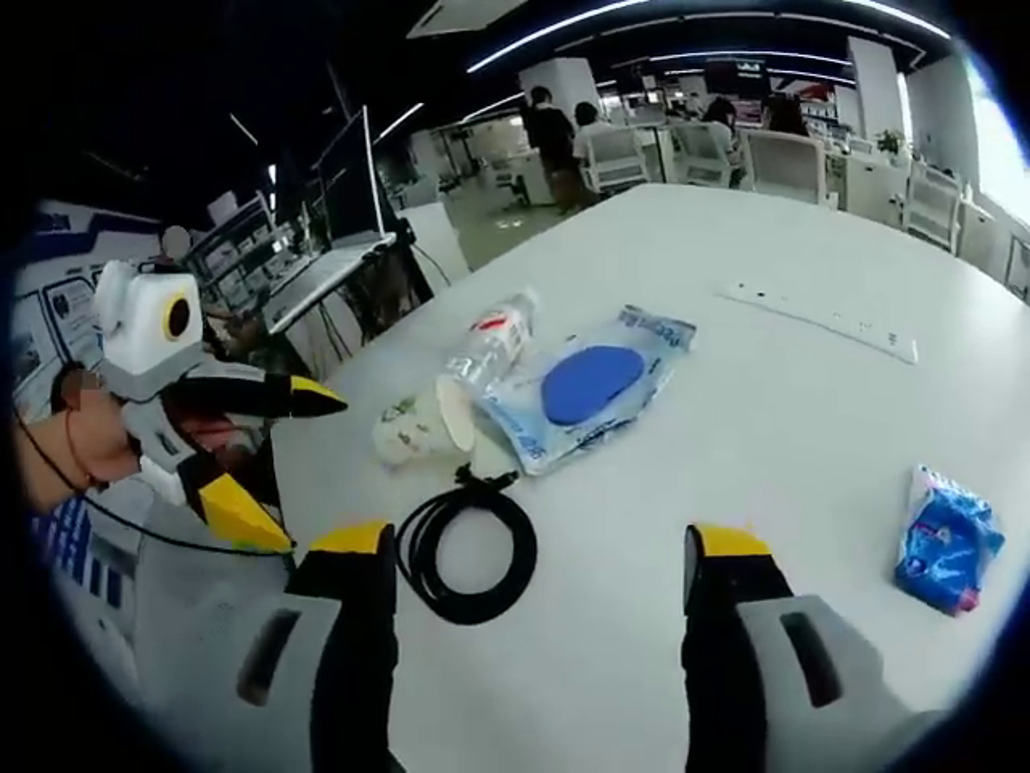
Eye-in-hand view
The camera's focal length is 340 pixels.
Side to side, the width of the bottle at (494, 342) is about 0.056 metres.
